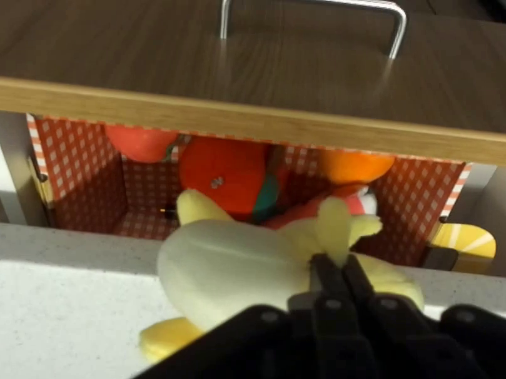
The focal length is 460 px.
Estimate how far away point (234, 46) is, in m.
0.26
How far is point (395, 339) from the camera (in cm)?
10.8
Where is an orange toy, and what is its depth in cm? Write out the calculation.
Position in the image: (349, 167)
Edge pixels: (319, 167), (389, 167)
Size in the image = 389 - 319 = 70 px
Actual size: about 4.9 cm
Distance from the camera = focal length * actual size / size in the image = 460 * 4.9 / 70 = 32.2 cm
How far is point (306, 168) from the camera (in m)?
0.37
